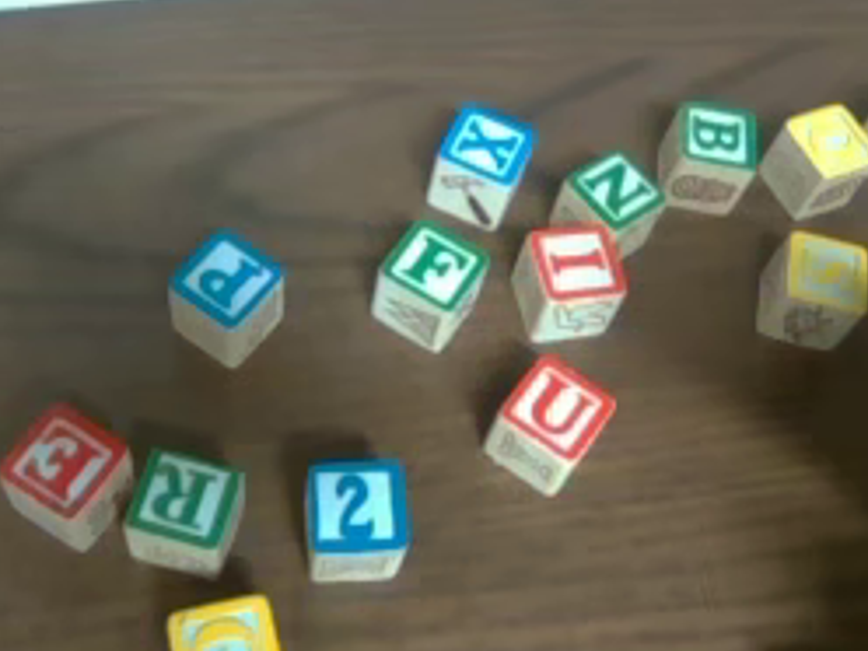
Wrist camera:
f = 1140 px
(1) Dragging a cursor across the photo from the right edge to the left edge, which would it pass first, the yellow block located at (827, 131) or the red-edged block located at (64, 474)?
[A] the yellow block
[B] the red-edged block
Solution: [A]
(2) Which side of the red-edged block located at (64, 474), left or right from the camera's view, can a gripper come in from sideways with no risk of bumping the yellow block located at (827, 131)?
[A] right
[B] left
Solution: [B]
(3) If this picture were rotated 90 degrees clockwise, which of the yellow block located at (827, 131) or the red-edged block located at (64, 474) would be further left?
[A] the red-edged block
[B] the yellow block
Solution: [A]
